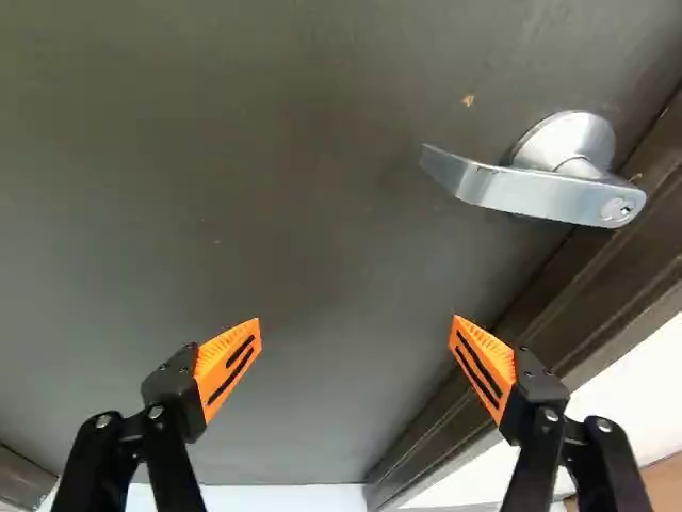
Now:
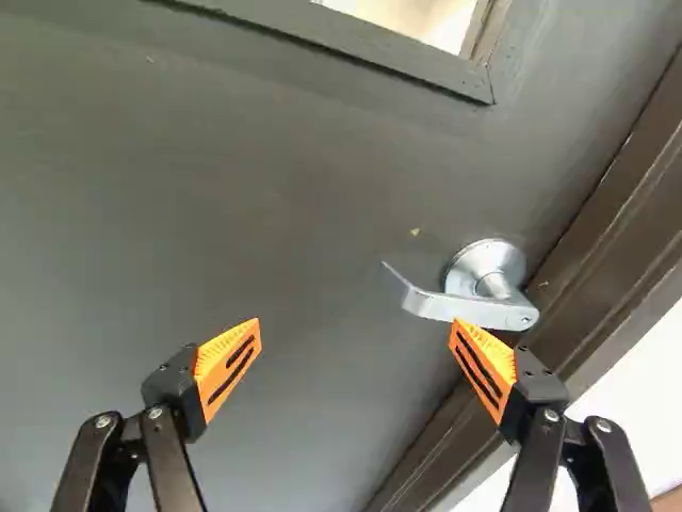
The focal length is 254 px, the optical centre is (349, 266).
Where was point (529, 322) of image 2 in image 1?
[629, 214]
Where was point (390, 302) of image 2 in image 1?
[429, 211]
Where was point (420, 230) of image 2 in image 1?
[474, 99]
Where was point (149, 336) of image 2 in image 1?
[148, 262]
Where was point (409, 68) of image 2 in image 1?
out of view
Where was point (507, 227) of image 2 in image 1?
[593, 95]
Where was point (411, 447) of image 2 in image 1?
[443, 388]
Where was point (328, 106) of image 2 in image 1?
out of view
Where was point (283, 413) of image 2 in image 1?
[306, 351]
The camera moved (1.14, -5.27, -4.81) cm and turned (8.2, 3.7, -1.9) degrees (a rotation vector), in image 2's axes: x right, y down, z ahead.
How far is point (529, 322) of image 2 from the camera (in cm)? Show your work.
Match in image 1: (629, 214)
Lens distortion: too large to triangulate
Depth ~ 21.8 cm
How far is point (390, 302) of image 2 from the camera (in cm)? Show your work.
Match in image 1: (429, 211)
Lens distortion: small
Without the rotation = (429, 211) rotated by (-8.2, -3.7, 1.9) degrees = (411, 251)
Parallax in y = 251 - 302 = -51 px
Pixels from centre = 251 - 266 = -15 px
Depth = (focal length * move down - pixels from centre * move ahead) / parallax = (254 * (-5.27) - (-15) * (-4.81)) / (-51) = (-1338.58 - 72.15) / (-51) = -1410.73 / (-51) = 27.7 cm
